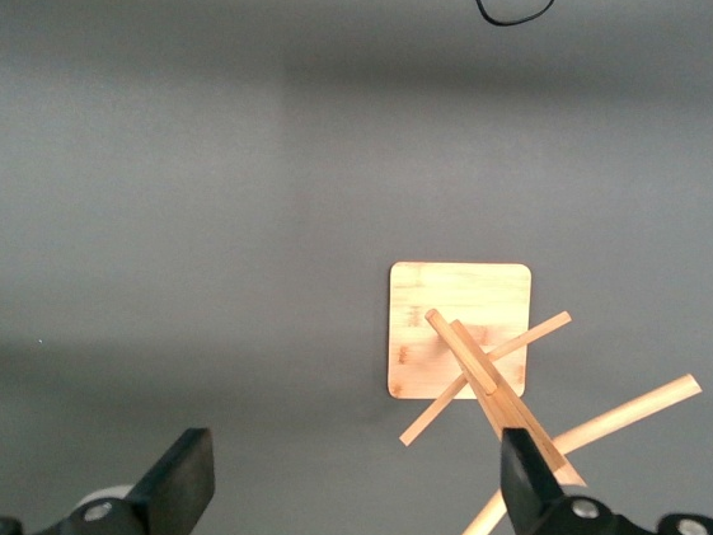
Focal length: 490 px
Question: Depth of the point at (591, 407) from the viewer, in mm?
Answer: Depth: 577 mm.

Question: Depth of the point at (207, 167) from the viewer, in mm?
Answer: Depth: 563 mm.

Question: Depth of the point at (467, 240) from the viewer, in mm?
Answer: Depth: 562 mm.

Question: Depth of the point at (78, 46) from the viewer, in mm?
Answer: Depth: 555 mm.

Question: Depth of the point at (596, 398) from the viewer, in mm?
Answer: Depth: 576 mm.

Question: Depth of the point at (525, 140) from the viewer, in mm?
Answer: Depth: 549 mm.

